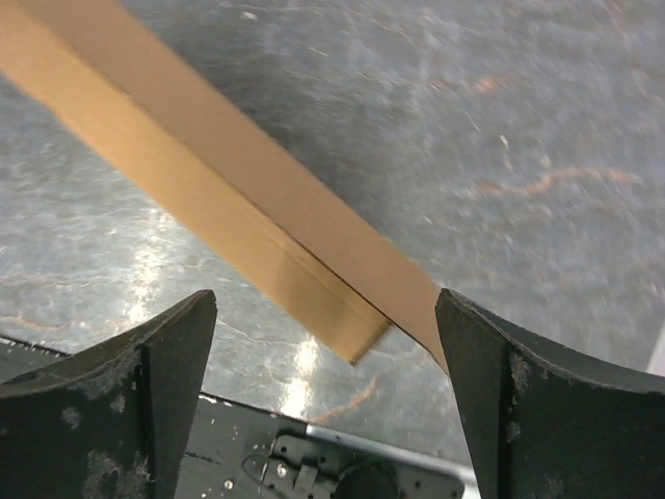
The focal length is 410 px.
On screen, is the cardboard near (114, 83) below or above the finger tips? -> above
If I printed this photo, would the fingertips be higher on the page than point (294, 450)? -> yes
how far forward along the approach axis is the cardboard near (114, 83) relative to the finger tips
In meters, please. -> 0.095
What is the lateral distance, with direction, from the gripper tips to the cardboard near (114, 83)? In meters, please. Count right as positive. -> -0.095
